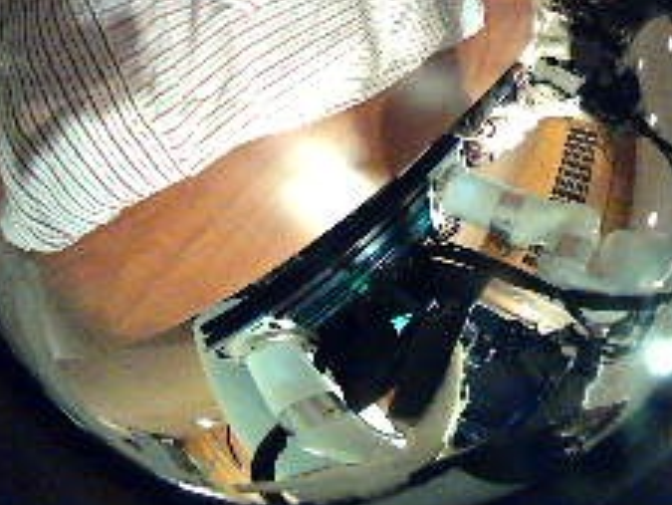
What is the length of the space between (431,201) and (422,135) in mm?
216

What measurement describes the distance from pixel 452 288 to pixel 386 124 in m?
0.402

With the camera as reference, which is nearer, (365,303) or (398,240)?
(398,240)

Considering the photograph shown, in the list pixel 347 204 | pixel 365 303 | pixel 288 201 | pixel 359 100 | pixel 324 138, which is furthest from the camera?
pixel 365 303

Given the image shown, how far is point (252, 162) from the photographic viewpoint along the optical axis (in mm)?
146

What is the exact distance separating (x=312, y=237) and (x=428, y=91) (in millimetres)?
200

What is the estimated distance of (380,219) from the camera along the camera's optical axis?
0.373m

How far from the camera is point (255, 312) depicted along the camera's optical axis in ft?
1.162

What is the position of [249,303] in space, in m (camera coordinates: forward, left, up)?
(0.366, 0.127, -0.086)

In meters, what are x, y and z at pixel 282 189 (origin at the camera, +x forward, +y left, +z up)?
(0.173, 0.042, 0.046)

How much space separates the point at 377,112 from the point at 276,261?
0.167 meters

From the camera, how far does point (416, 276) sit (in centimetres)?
53.7

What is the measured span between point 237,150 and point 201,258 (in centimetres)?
9.3

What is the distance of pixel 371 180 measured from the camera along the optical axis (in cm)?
22.3

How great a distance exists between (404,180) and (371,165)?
0.201 m

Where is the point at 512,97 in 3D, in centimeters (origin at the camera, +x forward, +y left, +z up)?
(61.3, -74.3, 52.2)

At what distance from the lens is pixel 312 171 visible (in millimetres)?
177

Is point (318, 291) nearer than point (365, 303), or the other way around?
point (318, 291)

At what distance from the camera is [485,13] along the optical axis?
159 mm

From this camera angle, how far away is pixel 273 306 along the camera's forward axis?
353mm

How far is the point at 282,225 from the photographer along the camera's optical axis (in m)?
0.197

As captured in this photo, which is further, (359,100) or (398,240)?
(398,240)

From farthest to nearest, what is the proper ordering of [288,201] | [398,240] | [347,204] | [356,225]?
1. [398,240]
2. [356,225]
3. [347,204]
4. [288,201]
